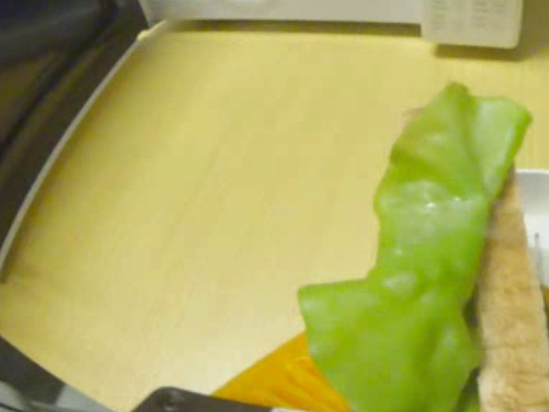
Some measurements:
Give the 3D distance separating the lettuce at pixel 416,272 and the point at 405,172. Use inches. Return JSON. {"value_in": 1.2}
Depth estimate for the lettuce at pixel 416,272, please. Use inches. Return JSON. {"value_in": 3.9}
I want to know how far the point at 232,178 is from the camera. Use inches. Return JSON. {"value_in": 13.2}
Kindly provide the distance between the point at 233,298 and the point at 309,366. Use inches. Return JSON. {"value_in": 6.8}
